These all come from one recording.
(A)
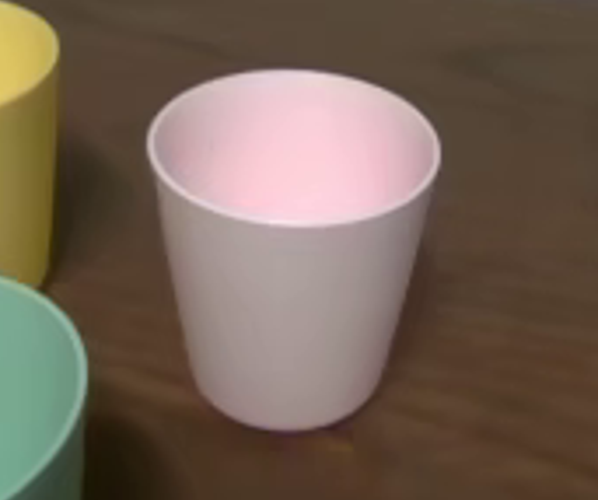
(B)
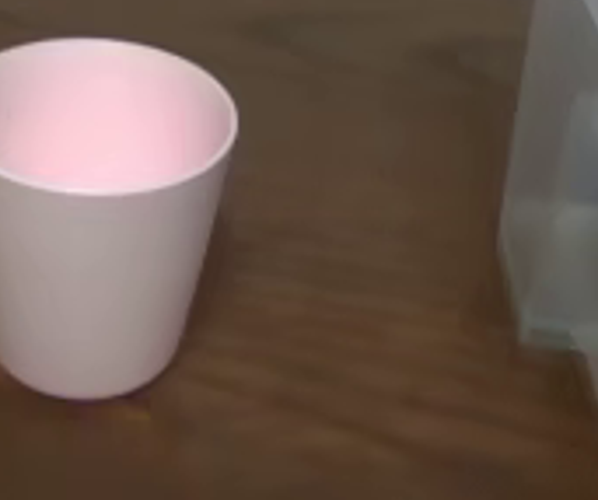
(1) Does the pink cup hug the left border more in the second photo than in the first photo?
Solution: Yes
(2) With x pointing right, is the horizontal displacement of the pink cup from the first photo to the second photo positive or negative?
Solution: Negative
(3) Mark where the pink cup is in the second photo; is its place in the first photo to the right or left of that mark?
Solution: Right
